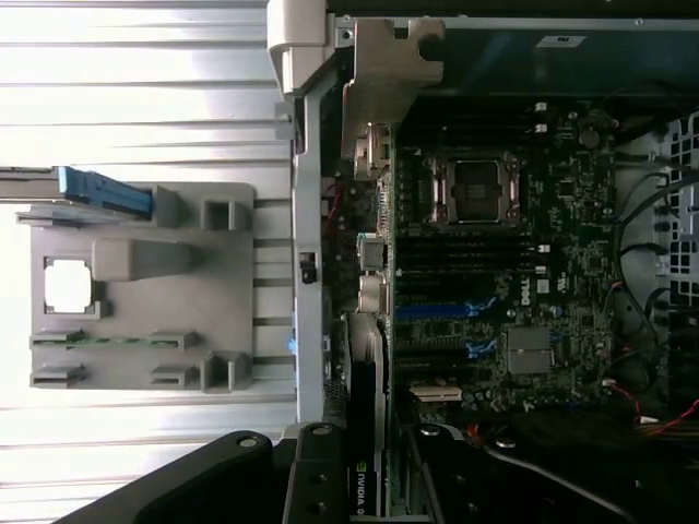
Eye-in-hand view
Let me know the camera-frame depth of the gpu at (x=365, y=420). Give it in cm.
about 13.2 centimeters
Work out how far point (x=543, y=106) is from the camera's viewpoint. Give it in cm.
about 40.4 centimeters
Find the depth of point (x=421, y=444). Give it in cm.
about 10.2 centimeters
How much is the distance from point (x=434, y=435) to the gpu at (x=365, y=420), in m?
about 0.030 meters
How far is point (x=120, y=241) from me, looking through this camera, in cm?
about 29.2 centimeters
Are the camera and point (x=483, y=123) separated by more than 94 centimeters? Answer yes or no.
no
